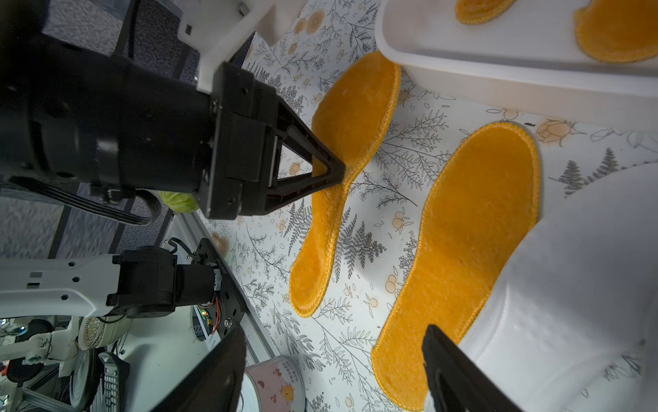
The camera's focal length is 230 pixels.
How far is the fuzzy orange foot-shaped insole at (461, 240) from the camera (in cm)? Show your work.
True span ≈ 23.5 cm
Edge pixels: (377, 380), (526, 134)
Span in pixels = √((526 - 377)² + (380 - 134)²) = 288 px
Depth = focal length × true span / span in pixels = 230 × 23.5 / 288 = 18.8 cm
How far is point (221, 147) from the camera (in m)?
0.098
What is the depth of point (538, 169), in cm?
17.3
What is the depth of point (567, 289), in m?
0.151
